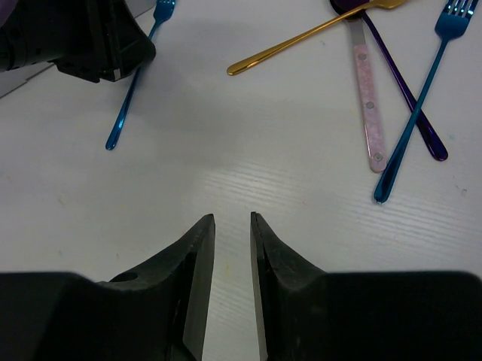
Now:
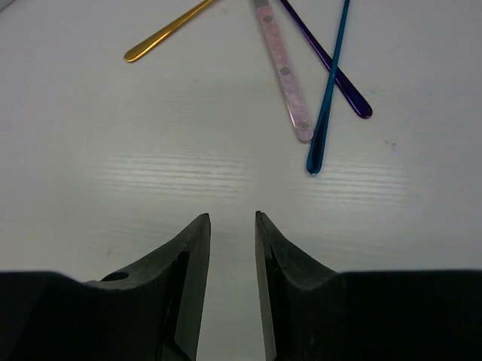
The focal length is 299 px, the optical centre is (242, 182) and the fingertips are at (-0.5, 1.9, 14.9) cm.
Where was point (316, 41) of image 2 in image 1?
[405, 83]
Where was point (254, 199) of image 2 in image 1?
[318, 214]
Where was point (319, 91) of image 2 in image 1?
[399, 128]
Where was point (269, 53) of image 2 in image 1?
[357, 87]
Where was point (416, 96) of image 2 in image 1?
out of view
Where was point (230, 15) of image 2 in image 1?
[327, 48]
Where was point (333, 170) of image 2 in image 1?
[399, 202]
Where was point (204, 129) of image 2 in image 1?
[285, 144]
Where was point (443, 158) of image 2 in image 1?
out of view
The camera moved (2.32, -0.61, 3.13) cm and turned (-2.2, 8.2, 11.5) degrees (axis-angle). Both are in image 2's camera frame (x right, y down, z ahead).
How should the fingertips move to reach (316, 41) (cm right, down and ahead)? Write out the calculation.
Match in image 1: (405, 83)
Lens distortion: small
Without the rotation = (405, 83) rotated by (2.2, -8.2, -11.5) degrees = (333, 51)
Shift in x = 333 − 316 = 17 px
Pixels from centre = 333 − 242 = 91 px
Depth = (focal length × move right − pixels from centre × move ahead) / shift = (299 × 2.32 − 91 × 3.13) / 17 = (693.68 − 284.83) / 17 = 408.85 / 17 = 24.1 cm
Right of the camera ≈ 6.1 cm
Down from the camera ≈ -11.5 cm
From the fingertips = (right, down, depth) − fingertips = (6.1, -11.5, 24.1) − (-0.5, 1.9, 14.9) = (6.6, -13.4, 9.2) cm
Between the fingers? no
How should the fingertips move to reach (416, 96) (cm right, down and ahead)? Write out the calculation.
Match in image 1: out of view, so can't triangulate
Estimated depth ≈ 22.6 cm
Right of the camera ≈ 13.4 cm
Down from the camera ≈ -6.6 cm
From the fingertips = (right, down, depth) − fingertips = (13.4, -6.6, 22.6) − (-0.5, 1.9, 14.9) = (13.9, -8.5, 7.7) cm
Between the fingers? no
